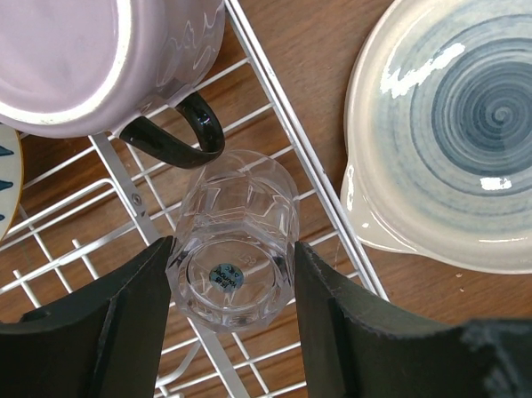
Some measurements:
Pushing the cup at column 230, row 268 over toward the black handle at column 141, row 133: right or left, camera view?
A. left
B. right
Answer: A
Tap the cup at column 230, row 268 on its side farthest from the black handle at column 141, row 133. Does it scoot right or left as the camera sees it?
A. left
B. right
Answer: A
